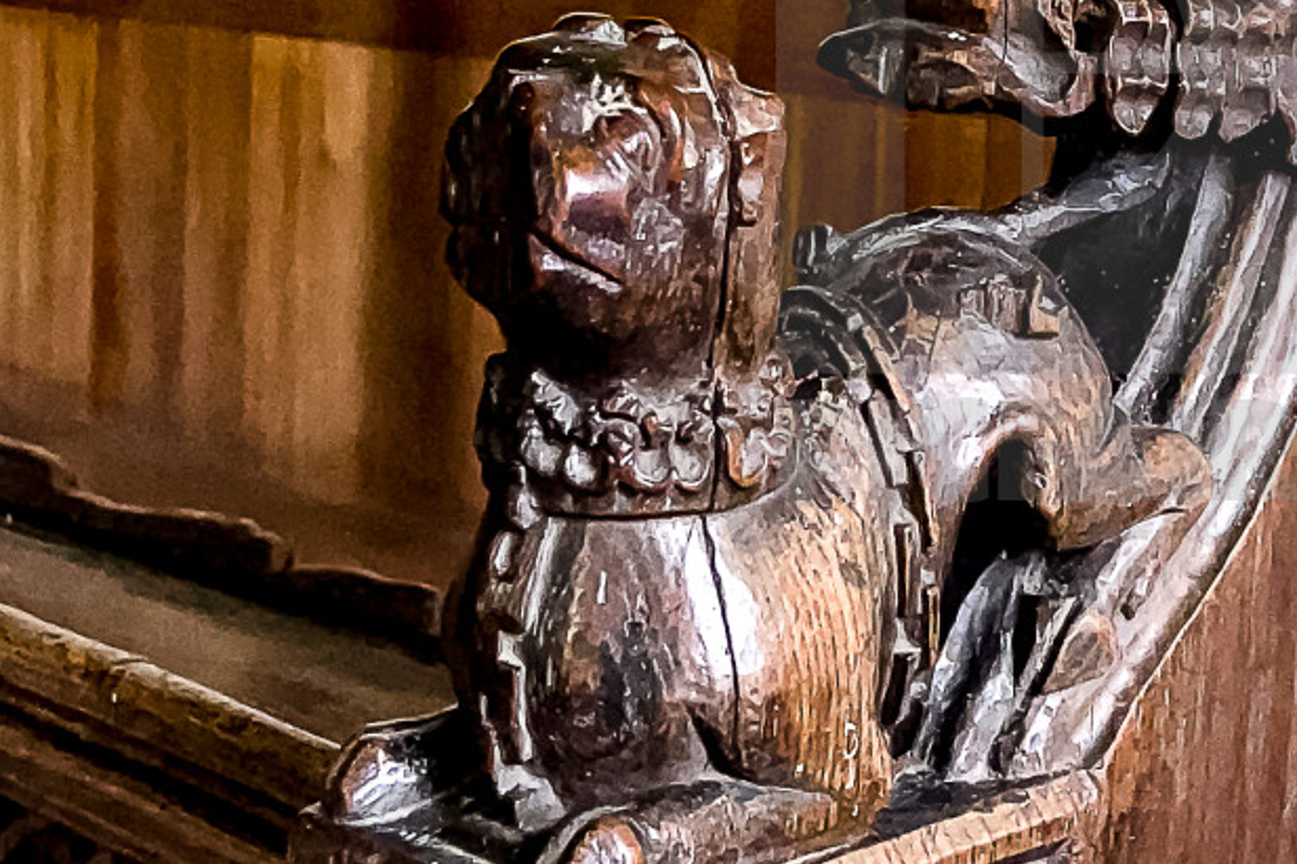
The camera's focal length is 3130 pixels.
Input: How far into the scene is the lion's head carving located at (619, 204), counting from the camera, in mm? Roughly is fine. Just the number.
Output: 596
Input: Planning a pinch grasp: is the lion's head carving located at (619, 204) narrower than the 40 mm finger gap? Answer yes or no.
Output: No
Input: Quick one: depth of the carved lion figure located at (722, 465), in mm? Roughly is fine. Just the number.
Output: 628
